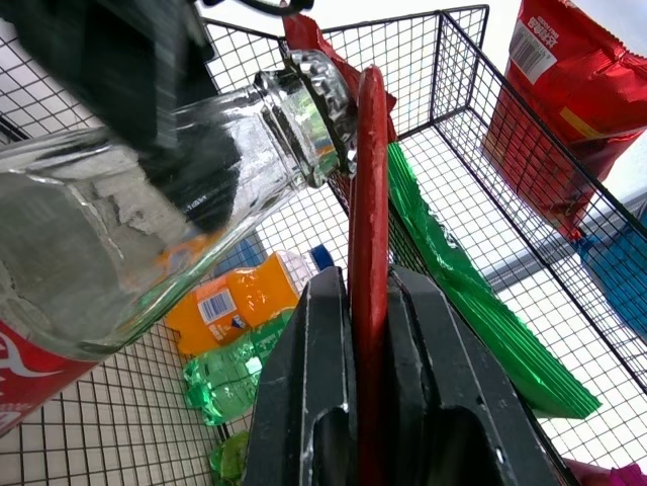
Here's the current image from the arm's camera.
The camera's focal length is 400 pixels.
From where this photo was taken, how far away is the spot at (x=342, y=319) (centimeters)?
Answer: Around 7.2 cm.
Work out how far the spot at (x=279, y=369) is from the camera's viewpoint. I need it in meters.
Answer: Its depth is about 0.065 m.
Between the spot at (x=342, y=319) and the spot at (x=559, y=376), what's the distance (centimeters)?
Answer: Straight line: 13.8 cm.
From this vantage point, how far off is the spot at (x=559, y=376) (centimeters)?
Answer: 16.3 cm or so.
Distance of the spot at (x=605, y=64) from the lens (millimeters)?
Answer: Close to 296 mm.
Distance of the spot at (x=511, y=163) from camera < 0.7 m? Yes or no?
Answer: Yes
